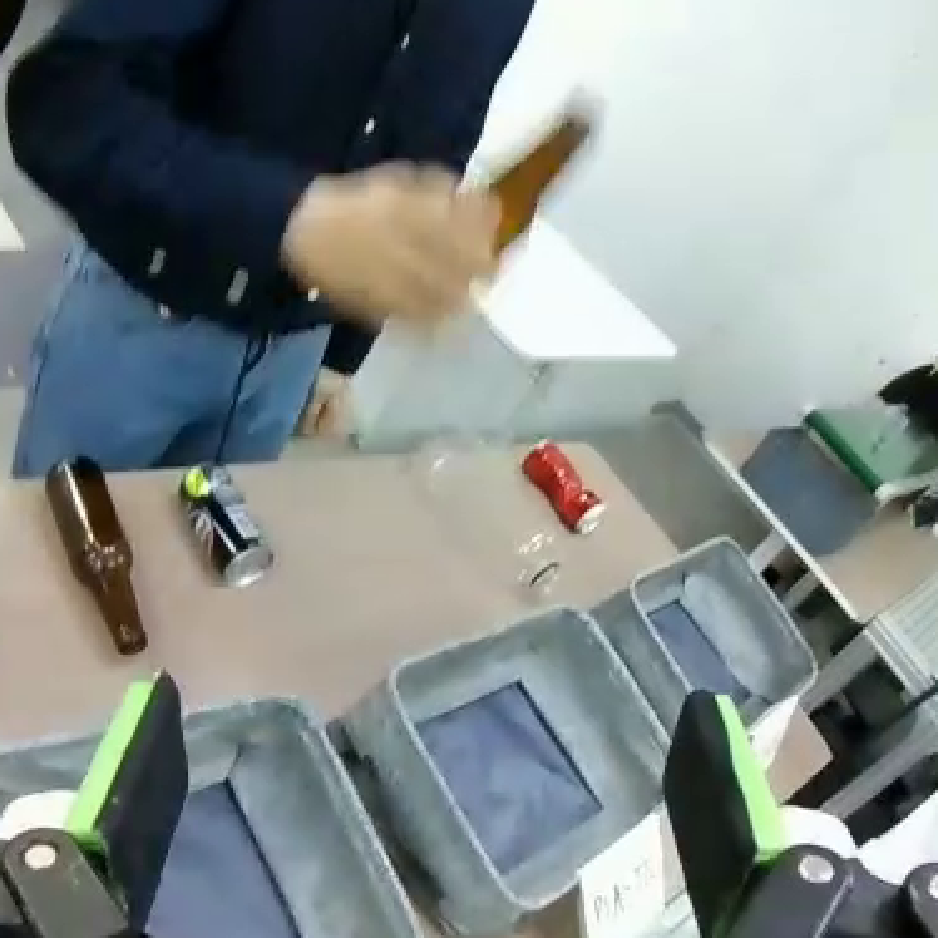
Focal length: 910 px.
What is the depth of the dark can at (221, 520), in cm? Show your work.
True span ≈ 10.5 cm
Edge pixels: (193, 467), (253, 581)
Span in the image = √((253 - 193)² + (581 - 467)²) = 129 px
Depth = focal length × true span / span in the image = 910 × 10.5 / 129 = 74.1 cm
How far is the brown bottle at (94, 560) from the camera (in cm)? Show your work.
True span ≈ 4.7 cm
Edge pixels: (71, 569), (130, 547)
Span in the image = √((130 - 71)² + (569 - 547)²) = 63 px
Depth = focal length × true span / span in the image = 910 × 4.7 / 63 = 67.9 cm
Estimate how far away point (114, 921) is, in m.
0.086
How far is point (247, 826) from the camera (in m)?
0.592
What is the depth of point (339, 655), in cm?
70.9
